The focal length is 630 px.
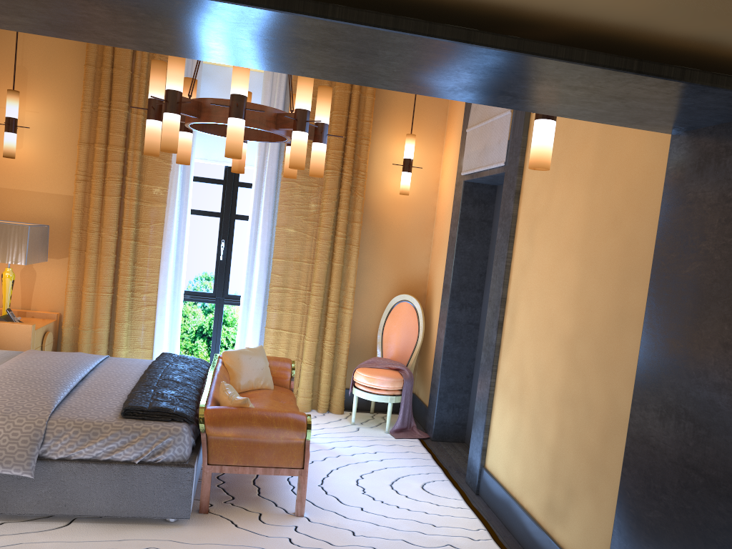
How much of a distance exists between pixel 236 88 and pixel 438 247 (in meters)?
2.94

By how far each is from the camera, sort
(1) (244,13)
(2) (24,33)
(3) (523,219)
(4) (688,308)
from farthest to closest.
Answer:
1. (2) (24,33)
2. (3) (523,219)
3. (4) (688,308)
4. (1) (244,13)

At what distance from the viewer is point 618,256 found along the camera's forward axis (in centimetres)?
292

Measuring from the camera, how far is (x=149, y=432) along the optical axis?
129 inches

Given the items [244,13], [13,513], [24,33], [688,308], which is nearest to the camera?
[244,13]

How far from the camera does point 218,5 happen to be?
57.1 inches

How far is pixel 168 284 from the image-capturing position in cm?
542

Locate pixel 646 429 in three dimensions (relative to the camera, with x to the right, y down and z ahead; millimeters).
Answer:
(998, 505, 2254)

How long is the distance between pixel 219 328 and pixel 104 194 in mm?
1560

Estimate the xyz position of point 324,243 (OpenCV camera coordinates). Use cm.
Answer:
(-37, -39, 554)

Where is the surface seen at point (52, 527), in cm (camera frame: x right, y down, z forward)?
(-156, 120, 316)

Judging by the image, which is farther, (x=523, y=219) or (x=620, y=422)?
(x=523, y=219)

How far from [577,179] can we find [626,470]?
5.34 ft

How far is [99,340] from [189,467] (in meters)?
2.45

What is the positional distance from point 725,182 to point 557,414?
5.50 feet

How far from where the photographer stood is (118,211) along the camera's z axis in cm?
526

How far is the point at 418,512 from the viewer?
3824 mm

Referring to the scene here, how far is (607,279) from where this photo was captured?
9.83 feet

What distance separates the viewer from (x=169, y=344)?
5.56 m

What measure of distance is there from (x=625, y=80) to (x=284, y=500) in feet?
9.90

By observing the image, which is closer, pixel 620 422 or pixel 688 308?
pixel 688 308

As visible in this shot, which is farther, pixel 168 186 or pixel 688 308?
pixel 168 186

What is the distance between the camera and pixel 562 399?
3.30 m
